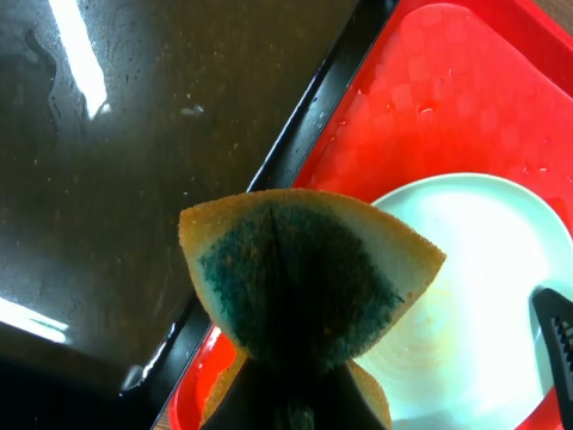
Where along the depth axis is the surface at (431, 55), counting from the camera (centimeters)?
20.1 centimeters, roughly.

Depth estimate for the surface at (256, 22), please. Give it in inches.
Close to 7.1 inches.

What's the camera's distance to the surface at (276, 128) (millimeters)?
Close to 192 millimeters.

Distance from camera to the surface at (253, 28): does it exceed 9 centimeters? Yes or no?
yes

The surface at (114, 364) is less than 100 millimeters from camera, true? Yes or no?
no

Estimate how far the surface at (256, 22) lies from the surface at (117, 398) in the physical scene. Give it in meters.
About 0.202 meters, straight-line.

